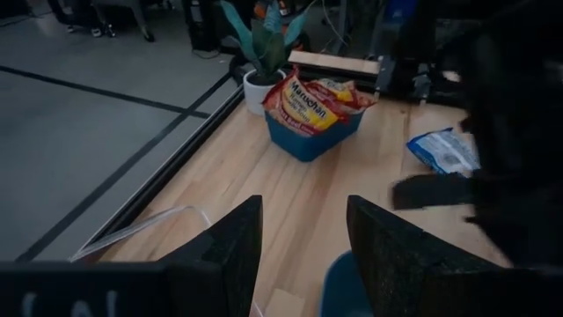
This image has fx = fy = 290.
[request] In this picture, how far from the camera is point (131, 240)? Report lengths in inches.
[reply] Its depth is about 16.9 inches.
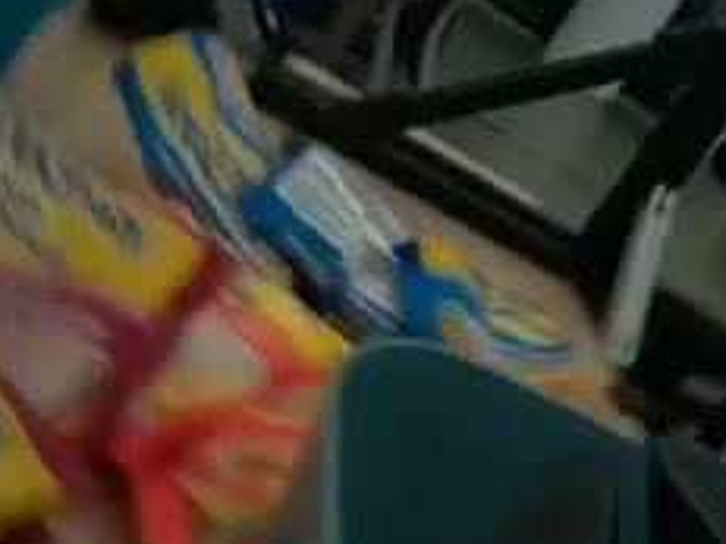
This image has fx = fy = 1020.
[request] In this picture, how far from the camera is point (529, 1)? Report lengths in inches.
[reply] Its depth is about 198.4 inches.
